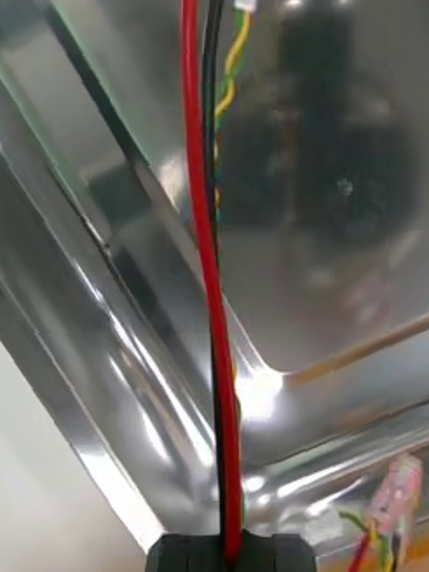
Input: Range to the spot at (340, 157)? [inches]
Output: 8 in
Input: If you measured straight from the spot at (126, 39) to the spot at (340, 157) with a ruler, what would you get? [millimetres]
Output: 72 mm
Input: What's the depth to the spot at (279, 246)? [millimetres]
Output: 212 mm
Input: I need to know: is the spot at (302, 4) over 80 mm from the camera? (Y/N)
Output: Y
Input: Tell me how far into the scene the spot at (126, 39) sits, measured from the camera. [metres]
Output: 0.20 m
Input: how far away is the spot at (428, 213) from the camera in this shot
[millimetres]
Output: 202 mm
